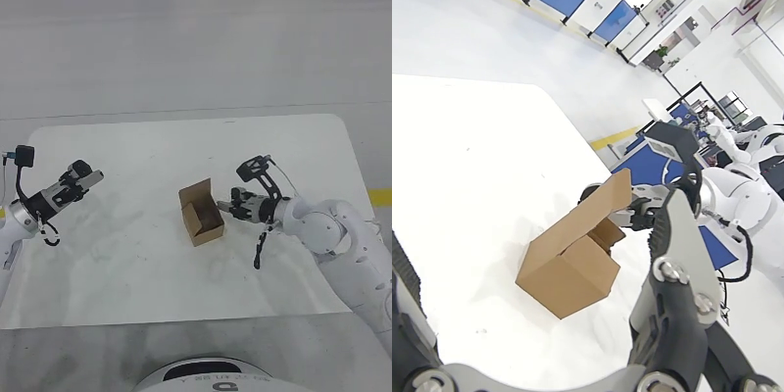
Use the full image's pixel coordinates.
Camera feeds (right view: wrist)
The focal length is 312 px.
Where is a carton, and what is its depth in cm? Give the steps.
Position in the image: (567, 270)
Edges: (563, 216), (615, 279)
Apparent span = √((615 − 563)² + (279 − 216)²) = 82 px
True span ≈ 9.7 cm
Depth = focal length × true span ÷ apparent span = 312 × 9.7 ÷ 82 = 36.9 cm
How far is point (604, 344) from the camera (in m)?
0.424
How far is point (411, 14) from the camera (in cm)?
200.7
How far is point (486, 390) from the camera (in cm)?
6.1
